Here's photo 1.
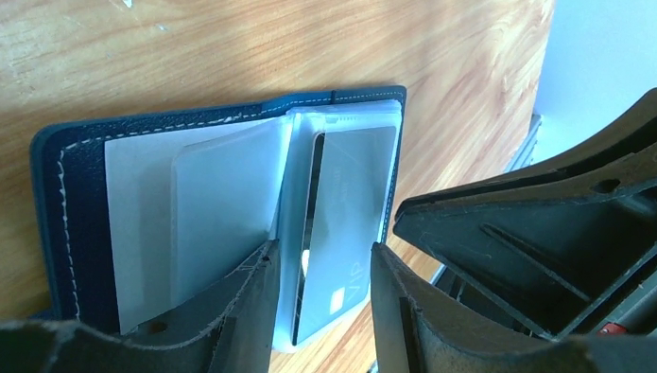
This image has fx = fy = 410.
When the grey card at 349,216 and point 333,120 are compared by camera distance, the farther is the grey card at 349,216.
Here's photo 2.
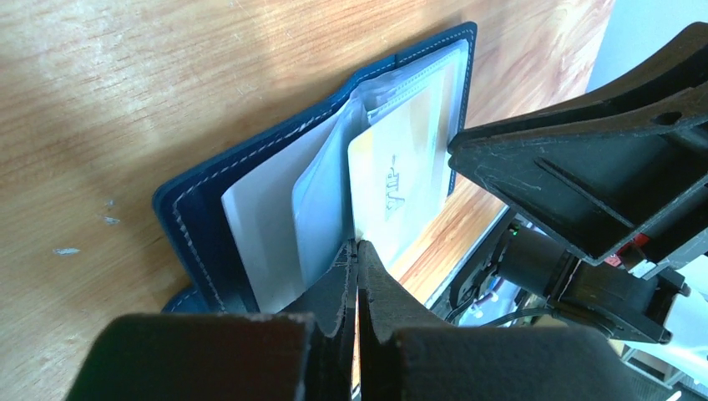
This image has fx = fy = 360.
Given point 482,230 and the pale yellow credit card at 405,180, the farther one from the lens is point 482,230.
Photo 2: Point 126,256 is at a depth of 4 inches.
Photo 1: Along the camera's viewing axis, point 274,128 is 5 inches out.
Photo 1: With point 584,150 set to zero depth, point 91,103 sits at -3 inches.
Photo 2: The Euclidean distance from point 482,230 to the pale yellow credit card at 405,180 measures 9 inches.
